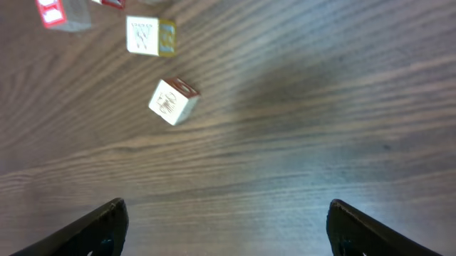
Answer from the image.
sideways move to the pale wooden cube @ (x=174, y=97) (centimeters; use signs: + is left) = 4.5
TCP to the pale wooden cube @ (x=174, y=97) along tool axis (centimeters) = 12.1
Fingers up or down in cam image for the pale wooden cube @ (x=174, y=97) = up
